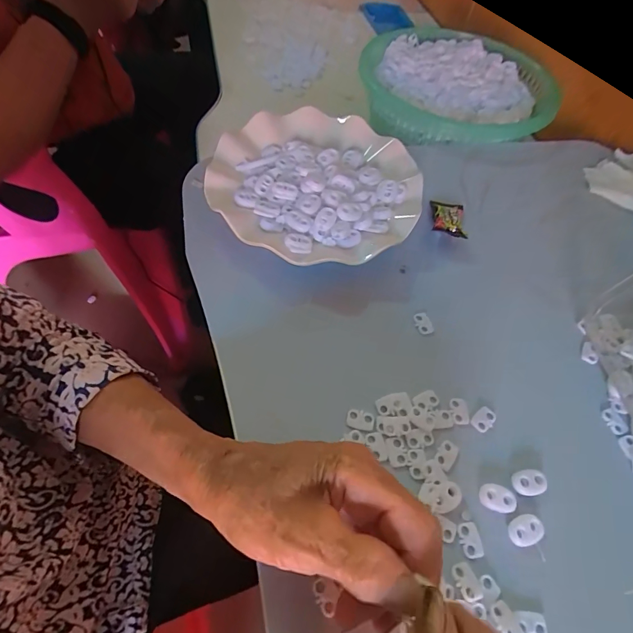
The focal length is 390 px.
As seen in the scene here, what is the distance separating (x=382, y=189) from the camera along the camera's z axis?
341 mm

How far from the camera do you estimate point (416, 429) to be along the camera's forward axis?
26.0 centimetres

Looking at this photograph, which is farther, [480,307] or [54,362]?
[480,307]

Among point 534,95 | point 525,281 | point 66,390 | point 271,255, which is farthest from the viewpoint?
point 534,95

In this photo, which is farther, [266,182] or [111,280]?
[111,280]

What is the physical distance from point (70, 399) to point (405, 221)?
0.279 m

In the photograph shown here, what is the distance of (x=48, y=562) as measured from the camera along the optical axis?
23.7 centimetres

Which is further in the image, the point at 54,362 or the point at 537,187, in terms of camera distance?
the point at 537,187

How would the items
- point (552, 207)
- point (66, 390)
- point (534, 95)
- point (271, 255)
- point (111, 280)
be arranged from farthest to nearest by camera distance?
point (111, 280) → point (534, 95) → point (552, 207) → point (271, 255) → point (66, 390)

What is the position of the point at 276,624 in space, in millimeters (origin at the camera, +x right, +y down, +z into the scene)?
(-21, 161, 204)

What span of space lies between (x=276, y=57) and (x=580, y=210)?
0.535 meters

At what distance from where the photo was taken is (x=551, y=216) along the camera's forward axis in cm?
37.3

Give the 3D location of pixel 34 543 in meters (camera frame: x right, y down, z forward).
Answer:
(-0.180, 0.145, 0.250)

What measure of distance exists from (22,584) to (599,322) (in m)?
0.420

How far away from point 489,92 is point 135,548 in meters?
0.592

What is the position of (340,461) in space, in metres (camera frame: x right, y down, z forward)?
(0.011, 0.067, 0.180)

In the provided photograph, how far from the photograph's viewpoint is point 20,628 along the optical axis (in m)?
0.233

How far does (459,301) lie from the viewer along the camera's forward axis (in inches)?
13.15

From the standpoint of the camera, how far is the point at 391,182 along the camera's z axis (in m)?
0.345

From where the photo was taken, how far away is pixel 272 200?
1.076 ft

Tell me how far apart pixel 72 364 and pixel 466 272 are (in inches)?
12.23

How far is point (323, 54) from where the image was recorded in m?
0.609

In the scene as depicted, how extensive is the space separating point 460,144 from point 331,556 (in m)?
0.413
